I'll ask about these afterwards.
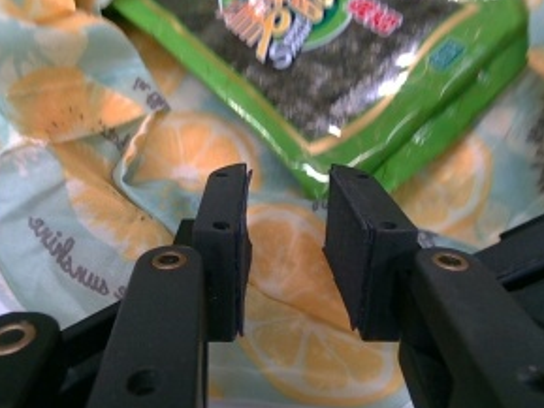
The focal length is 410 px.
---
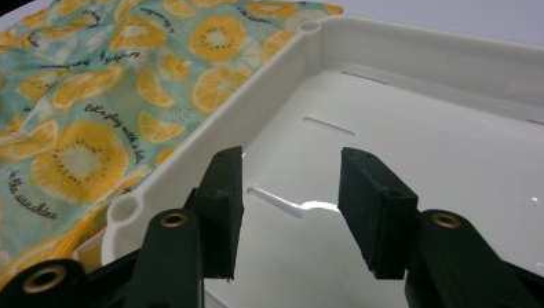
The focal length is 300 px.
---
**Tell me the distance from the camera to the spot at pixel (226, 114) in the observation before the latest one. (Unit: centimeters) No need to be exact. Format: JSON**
{"value_cm": 15}

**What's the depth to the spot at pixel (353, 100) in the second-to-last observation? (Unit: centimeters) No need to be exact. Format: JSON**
{"value_cm": 13}

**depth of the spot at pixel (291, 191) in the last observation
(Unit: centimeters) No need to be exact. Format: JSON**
{"value_cm": 17}

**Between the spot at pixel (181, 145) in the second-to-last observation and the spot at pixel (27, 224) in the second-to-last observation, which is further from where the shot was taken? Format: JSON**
{"value": "spot at pixel (181, 145) in the second-to-last observation"}

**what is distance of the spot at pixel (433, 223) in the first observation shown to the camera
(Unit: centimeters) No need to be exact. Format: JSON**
{"value_cm": 13}

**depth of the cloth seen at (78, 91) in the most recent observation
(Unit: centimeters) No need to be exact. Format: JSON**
{"value_cm": 18}

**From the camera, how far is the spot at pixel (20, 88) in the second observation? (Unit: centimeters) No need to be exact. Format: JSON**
{"value_cm": 23}

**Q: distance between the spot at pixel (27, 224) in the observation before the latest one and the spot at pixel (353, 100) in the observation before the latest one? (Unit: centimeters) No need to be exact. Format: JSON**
{"value_cm": 10}

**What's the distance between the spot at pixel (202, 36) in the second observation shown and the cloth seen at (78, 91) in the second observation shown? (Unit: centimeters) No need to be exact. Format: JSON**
{"value_cm": 10}

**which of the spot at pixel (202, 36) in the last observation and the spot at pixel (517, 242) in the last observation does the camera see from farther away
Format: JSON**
{"value": "spot at pixel (202, 36) in the last observation"}

